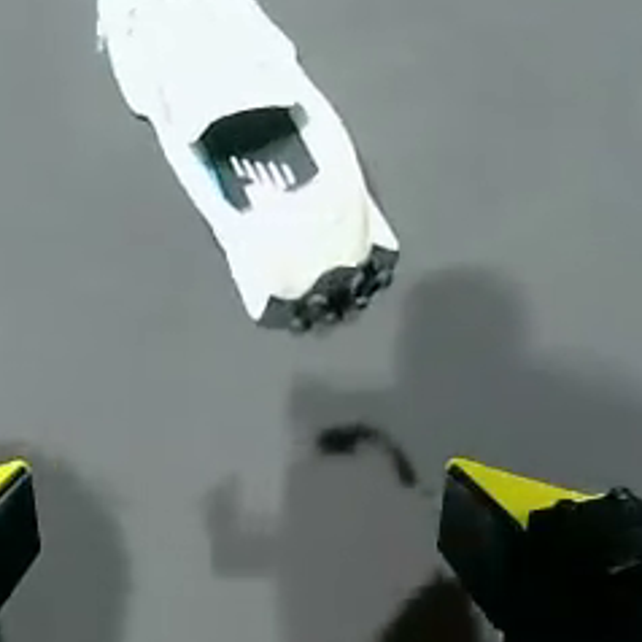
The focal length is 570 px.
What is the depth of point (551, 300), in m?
0.294
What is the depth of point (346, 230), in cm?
24.4
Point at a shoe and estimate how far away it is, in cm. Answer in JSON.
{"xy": [260, 152], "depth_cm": 28.7}
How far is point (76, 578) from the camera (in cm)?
32.2
